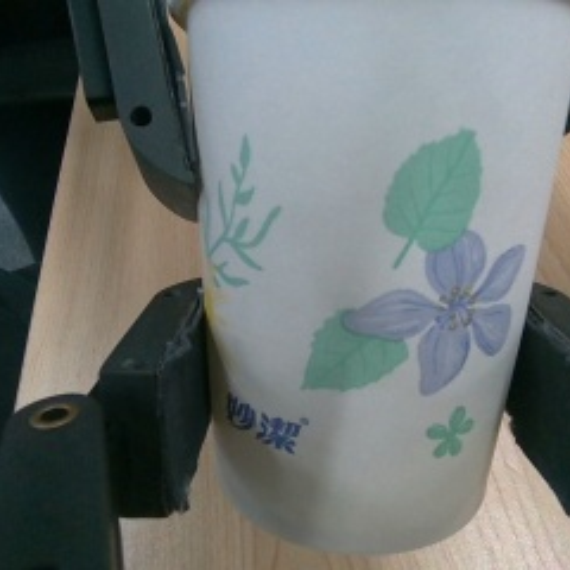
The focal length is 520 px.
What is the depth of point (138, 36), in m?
0.096
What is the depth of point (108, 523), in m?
0.050
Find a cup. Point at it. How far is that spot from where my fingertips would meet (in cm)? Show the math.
Where the fingertips would meet: at (348, 314), depth ≈ 11.2 cm
Cup: at (376, 264), depth ≈ 6.6 cm
Ahead = object depth - fingertip depth = 6.6 - 11.2 = -4.6 cm
Right of the fingertips ≈ 0.0 cm
Down from the fingertips ≈ -0.9 cm
Distance = sqrt(ahead^2 + right^2 + down^2) = sqrt((-4.6)^2 + 0.0^2 + (-0.9)^2) = 4.7 cm
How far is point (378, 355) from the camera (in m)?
0.070
